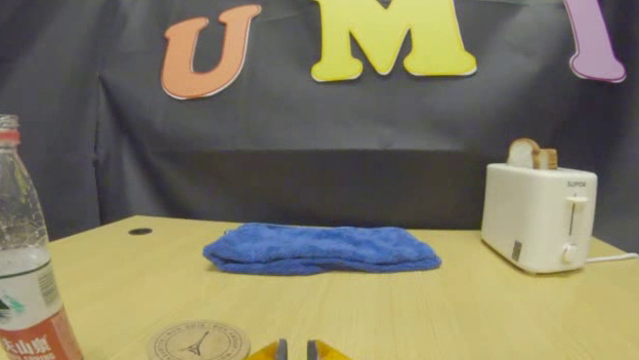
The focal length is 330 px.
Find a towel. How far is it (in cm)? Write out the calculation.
Pixel: (261, 247)
Endpoints: (205, 247), (434, 254)
Span in the image = √((434 − 205)² + (254 − 247)²) = 229 px
Actual span ≈ 34.8 cm
Distance = focal length × actual span / span in the image = 330 × 34.8 / 229 = 50.1 cm
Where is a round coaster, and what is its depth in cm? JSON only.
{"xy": [198, 347], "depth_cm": 25.6}
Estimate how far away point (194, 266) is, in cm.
48.5
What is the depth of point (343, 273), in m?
0.46
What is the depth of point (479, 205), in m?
0.60
